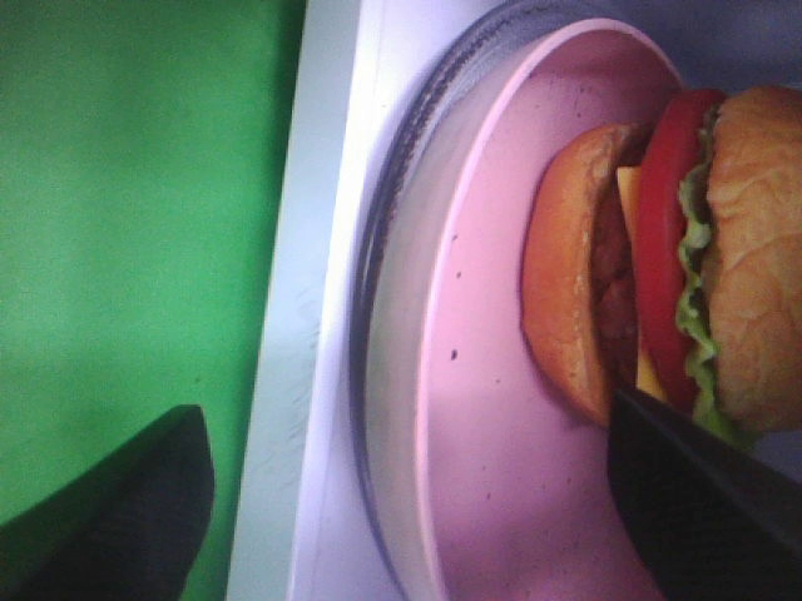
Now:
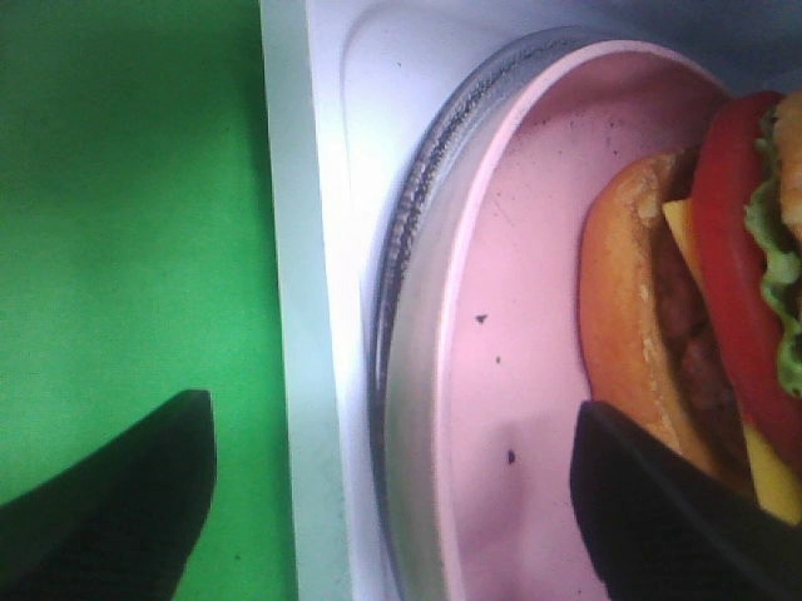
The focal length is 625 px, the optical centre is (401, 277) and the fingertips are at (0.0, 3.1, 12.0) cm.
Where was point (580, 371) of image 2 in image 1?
[517, 295]
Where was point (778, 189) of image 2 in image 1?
[708, 172]
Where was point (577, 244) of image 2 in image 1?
[534, 189]
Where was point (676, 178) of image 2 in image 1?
[627, 148]
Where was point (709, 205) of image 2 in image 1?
[653, 176]
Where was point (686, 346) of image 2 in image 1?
[608, 286]
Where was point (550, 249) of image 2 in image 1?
[518, 191]
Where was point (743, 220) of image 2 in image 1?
[677, 193]
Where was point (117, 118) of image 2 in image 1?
out of view
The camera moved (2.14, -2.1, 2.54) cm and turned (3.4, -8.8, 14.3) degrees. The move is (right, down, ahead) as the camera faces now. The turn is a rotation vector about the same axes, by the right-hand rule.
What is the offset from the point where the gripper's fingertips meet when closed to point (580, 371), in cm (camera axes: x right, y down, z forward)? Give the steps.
Same point in image 1: (517, 295)
Lens distortion: small
Without the rotation = (517, 295) rotated by (-3.4, 8.8, -14.3) degrees = (625, 291)
Parallax in y = 291 - 371 = -80 px
Pixels from centre = 291 - 277 = 14 px
Depth = (focal length × move down - pixels from centre × move ahead) / parallax = (625 × (-2.1) - 14 × 2.54) / (-80) = (-1312.5 - 35.56) / (-80) = -1348.06 / (-80) = 16.9 cm
Right of the camera = (x - centre x) × depth / focal length = (580 - 401) × 16.9 / 625 = 4.8 cm
Down from the camera = (y - centre y) × depth / focal length = (371 - 277) × 16.9 / 625 = 2.5 cm
From the fingertips = (right, down, depth) - fingertips = (4.8, 2.5, 16.9) - (0.0, 3.1, 12.0) = (4.8, -0.6, 4.9) cm
Between the fingers? no
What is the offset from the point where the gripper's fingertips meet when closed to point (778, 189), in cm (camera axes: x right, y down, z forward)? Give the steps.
Same point in image 1: (708, 172)
Lens distortion: small
Without the rotation = (708, 172) rotated by (-3.4, 8.8, -14.3) degrees = (797, 111)
Parallax in y = 111 - 189 = -78 px
Pixels from centre = 111 - 277 = -166 px
Depth = (focal length × move down - pixels from centre × move ahead) / parallax = (625 × (-2.1) - (-166) × 2.54) / (-78) = (-1312.5 - (-421.64)) / (-78) = -890.86 / (-78) = 11.4 cm
Right of the camera = (x - centre x) × depth / focal length = (778 - 401) × 11.4 / 625 = 6.9 cm
Down from the camera = (y - centre y) × depth / focal length = (189 - 277) × 11.4 / 625 = -1.6 cm
From the fingertips = (right, down, depth) - fingertips = (6.9, -1.6, 11.4) - (0.0, 3.1, 12.0) = (6.9, -4.7, -0.6) cm
Between the fingers? no
